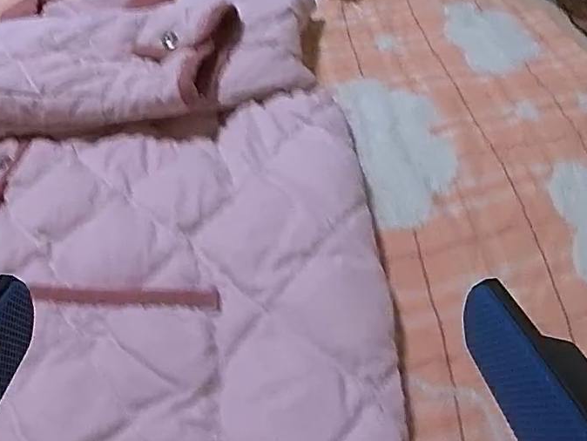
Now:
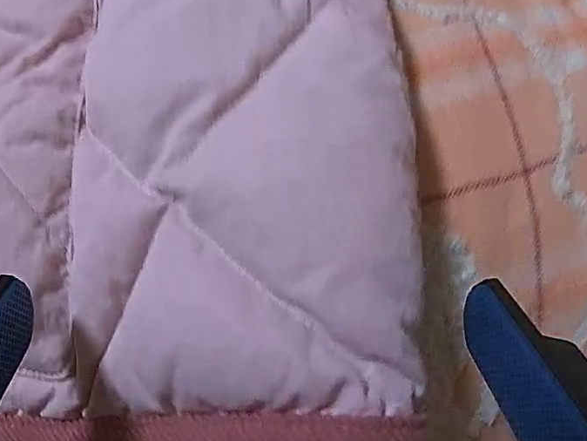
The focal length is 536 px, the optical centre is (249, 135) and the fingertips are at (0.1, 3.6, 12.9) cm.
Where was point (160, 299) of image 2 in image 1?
out of view
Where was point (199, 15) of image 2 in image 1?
[299, 412]
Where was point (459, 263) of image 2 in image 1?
out of view
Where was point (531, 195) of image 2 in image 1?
out of view
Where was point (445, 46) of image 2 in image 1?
[435, 415]
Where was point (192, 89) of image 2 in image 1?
out of view
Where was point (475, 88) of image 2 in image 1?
out of view
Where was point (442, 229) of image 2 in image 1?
out of view
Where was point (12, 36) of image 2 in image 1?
[165, 382]
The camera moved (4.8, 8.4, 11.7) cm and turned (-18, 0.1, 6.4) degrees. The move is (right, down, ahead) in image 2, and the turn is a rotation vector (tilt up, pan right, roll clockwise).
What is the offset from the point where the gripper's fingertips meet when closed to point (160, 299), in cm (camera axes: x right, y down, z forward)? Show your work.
Same point in image 1: out of view, so can't triangulate
Estimated depth ~ 11.3 cm
Right of the camera ~ -2.0 cm
Down from the camera ~ 3.6 cm
From the fingertips = (right, down, depth) - fingertips = (-2.0, 3.6, 11.3) - (0.1, 3.6, 12.9) = (-2.1, 0.0, -1.6) cm
Between the fingers? maybe
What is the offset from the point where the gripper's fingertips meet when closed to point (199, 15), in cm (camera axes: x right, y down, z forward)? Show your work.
Same point in image 1: (299, 412)
Lens distortion: too large to triangulate
Estimated depth ~ 15.2 cm
Right of the camera = (x - centre x) * depth / focal length = (199 - 249) * 15.2 / 536 = -1.4 cm
Down from the camera = (y - centre y) * depth / focal length = (15 - 135) * 15.2 / 536 = -3.4 cm
From the fingertips = (right, down, depth) - fingertips = (-1.4, -3.4, 15.2) - (0.1, 3.6, 12.9) = (-1.5, -7.0, 2.3) cm
Between the fingers? no
